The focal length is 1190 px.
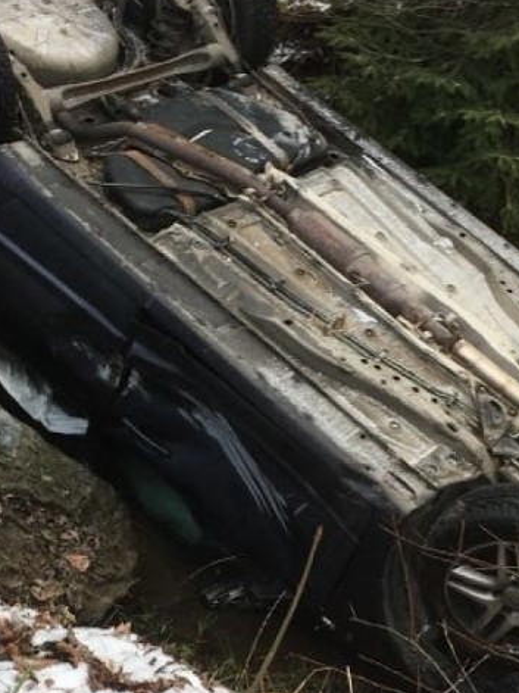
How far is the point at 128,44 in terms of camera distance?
5678 millimetres

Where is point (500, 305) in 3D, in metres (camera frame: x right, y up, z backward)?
(0.97, 0.16, -4.76)

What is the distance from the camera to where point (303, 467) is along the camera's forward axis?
4.00 m

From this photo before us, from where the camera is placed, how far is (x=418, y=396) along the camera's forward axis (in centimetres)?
422

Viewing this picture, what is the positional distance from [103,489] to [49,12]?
6.96 feet

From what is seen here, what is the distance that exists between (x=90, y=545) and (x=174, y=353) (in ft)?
2.93

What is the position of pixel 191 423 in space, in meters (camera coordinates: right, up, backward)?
(-0.24, -0.28, -4.27)

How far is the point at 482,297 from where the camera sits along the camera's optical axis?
4.76 meters

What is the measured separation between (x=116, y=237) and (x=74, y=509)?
1058mm

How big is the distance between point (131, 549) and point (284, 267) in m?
1.26

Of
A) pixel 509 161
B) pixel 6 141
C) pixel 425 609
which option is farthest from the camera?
pixel 509 161

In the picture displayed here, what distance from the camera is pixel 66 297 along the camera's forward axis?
4455mm

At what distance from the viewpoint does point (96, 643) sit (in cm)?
385

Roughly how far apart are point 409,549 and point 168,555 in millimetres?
1513

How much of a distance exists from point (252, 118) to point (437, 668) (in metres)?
2.43

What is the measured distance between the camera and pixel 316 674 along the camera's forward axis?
470cm

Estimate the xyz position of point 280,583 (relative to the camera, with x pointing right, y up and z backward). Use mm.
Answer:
(76, -873, -4327)

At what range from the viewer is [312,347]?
4.23m

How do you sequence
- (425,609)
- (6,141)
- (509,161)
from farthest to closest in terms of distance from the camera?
1. (509,161)
2. (6,141)
3. (425,609)

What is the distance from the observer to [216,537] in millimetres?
4501

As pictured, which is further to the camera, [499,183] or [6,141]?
[499,183]

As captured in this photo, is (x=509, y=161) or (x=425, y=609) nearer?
(x=425, y=609)

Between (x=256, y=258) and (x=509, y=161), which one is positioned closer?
(x=256, y=258)
